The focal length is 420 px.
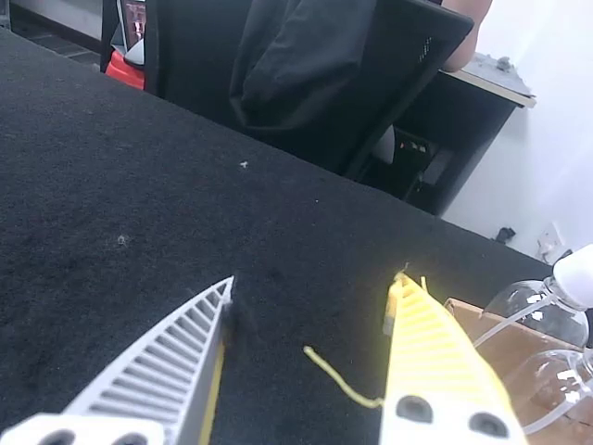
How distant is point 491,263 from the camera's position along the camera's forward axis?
41.3 cm

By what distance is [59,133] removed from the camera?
1.208 feet

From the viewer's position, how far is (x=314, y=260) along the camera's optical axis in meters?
0.335

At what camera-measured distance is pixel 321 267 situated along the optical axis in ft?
1.084

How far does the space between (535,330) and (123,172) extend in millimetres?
307

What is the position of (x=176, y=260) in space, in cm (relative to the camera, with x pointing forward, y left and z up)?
(28.9, 7.5, -3.0)

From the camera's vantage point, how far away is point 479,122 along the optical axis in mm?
1812

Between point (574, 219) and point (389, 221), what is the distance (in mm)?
1449

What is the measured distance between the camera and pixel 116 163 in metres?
0.358

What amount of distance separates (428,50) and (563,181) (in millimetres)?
1296

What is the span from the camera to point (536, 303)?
0.630 feet

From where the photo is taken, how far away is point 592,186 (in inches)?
59.01

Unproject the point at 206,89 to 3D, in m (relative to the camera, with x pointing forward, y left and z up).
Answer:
(0.707, 0.134, 0.214)

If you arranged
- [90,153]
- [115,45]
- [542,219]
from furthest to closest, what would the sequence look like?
[542,219], [115,45], [90,153]

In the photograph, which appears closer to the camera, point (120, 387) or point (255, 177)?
point (120, 387)

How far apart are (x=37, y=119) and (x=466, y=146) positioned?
182.3 cm

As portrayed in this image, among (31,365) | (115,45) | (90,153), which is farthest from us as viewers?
(115,45)

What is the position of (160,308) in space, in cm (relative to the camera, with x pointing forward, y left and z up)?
(25.4, 7.6, -5.4)

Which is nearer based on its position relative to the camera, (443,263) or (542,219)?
(443,263)

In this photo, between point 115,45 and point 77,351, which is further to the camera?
point 115,45

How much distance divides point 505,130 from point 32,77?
77.12 inches

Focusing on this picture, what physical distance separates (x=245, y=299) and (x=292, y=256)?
2.56 inches

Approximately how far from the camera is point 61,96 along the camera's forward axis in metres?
0.418
